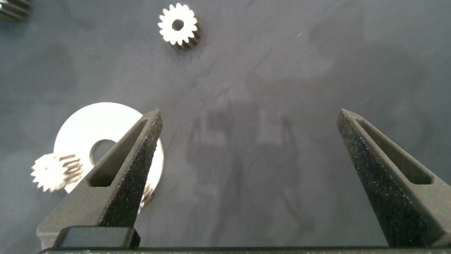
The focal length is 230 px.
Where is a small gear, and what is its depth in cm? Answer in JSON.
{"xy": [179, 25], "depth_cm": 25.8}
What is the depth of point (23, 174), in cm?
29.9
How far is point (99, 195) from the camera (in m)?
0.073
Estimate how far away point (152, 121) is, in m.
0.113
